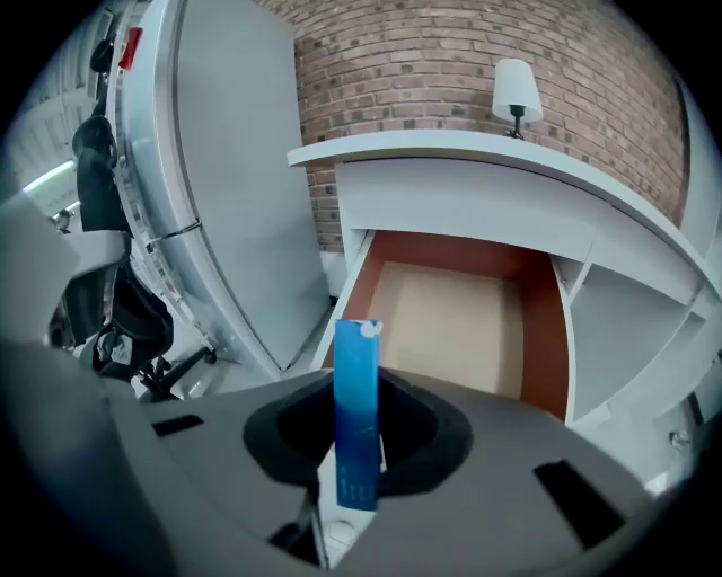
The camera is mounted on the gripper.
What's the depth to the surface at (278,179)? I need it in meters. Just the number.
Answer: 0.497
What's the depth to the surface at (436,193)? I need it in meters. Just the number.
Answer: 0.142
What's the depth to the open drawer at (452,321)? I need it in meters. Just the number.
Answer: 0.249
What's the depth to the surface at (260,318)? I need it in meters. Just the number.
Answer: 0.524
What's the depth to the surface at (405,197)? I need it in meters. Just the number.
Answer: 0.156
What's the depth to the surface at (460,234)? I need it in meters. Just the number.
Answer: 0.155
